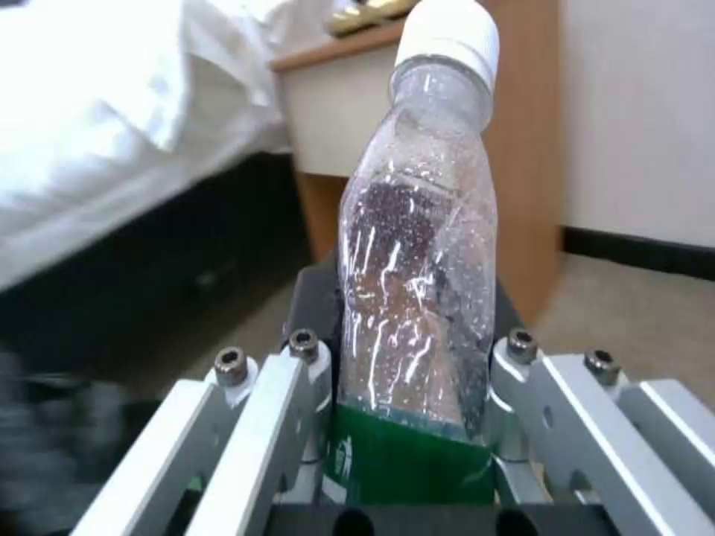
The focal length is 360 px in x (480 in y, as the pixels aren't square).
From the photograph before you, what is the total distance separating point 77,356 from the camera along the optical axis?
61.4 centimetres

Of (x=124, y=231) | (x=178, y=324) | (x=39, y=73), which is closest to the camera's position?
(x=39, y=73)

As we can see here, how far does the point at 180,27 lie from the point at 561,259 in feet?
2.580

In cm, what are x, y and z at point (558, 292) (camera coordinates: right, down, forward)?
(40.5, 3.3, 72.6)

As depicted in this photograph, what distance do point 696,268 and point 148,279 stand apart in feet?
3.265

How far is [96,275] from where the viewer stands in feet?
1.999

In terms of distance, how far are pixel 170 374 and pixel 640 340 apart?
96.1 centimetres

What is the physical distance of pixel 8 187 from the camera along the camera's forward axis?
0.479m

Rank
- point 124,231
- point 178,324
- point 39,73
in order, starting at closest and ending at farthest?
point 39,73 < point 124,231 < point 178,324

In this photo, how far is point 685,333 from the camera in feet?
1.898

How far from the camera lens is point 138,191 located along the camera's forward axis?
1.914 feet

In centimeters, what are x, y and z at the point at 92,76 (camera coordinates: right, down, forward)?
(-35.9, -19.8, 48.7)

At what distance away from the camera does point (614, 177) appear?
690 millimetres

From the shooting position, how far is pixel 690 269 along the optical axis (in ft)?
2.127

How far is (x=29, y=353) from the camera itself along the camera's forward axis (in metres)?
0.568

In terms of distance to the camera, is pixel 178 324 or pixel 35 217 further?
pixel 178 324

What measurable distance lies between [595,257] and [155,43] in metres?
0.857

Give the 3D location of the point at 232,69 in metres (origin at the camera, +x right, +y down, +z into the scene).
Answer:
(-0.204, -0.244, 0.583)

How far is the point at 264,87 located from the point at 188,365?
0.529 meters

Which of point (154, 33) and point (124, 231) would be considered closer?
point (154, 33)

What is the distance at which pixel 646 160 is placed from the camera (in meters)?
0.643

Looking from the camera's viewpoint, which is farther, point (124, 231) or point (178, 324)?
point (178, 324)

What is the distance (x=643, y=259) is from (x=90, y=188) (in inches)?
38.23
